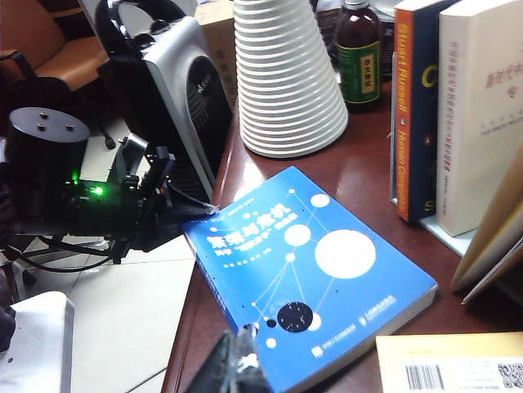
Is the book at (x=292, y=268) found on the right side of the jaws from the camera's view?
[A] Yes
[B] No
A
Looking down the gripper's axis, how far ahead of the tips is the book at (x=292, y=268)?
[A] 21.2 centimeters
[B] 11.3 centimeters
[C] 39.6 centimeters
A
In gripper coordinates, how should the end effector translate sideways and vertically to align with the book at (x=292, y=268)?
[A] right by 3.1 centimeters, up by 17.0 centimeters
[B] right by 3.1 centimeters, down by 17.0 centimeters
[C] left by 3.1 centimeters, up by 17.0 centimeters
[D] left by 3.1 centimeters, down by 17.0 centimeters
B
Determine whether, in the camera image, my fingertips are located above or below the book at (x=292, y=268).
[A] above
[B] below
B
